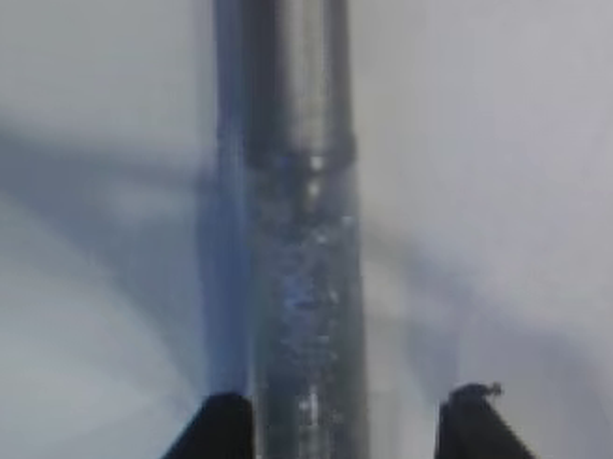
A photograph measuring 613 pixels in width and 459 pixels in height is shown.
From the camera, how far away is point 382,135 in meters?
0.116

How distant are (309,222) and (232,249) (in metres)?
0.013

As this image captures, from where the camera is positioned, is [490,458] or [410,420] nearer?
[490,458]

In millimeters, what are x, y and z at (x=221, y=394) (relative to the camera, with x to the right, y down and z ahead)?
(-11, 21, 118)

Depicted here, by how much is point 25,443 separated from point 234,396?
0.032 metres

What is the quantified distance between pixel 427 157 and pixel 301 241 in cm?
2.0

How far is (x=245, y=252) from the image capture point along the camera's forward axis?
0.388 feet

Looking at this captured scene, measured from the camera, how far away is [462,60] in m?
0.113

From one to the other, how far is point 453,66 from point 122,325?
0.055 m

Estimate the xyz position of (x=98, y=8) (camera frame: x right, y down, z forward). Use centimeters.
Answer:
(-2.5, -2.6, 10.9)

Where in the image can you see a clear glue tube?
(301, 282)

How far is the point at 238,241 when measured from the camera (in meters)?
0.119

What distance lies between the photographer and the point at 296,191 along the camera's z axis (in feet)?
0.361

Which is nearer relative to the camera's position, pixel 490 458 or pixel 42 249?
pixel 490 458

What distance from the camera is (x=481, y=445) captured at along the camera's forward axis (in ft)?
0.331

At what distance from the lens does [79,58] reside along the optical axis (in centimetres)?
11.1

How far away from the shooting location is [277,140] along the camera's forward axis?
108 mm
